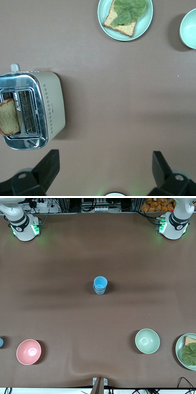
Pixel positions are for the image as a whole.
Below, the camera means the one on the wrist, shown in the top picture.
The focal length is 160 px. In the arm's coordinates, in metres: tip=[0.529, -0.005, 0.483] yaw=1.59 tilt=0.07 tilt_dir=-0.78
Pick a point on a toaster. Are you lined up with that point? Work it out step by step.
Toaster: pixel (51, 107)
Where the gripper would land: (120, 98)
Offset right in the image ~ -0.231 m
Offset up in the image ~ -0.014 m
Image right, in the arm's axes = (cos(yaw), sin(yaw)) = (cos(1.59), sin(1.59)) = (-0.019, 1.000)
Image up, in the arm's axes = (-sin(yaw), cos(yaw)) = (-1.000, -0.019)
Move = offset right * image right + offset up * image up = -0.231 * (-0.019, 1.000) + (-0.014) * (-1.000, -0.019) = (0.018, -0.231) m
Goal = tip + move = (0.529, -0.005) + (0.018, -0.231) = (0.547, -0.236) m
Distance to move = sqrt(0.018**2 + (-0.231)**2) = 0.232 m
Lined up (within 0.02 m)? 0.232 >= 0.02, so no
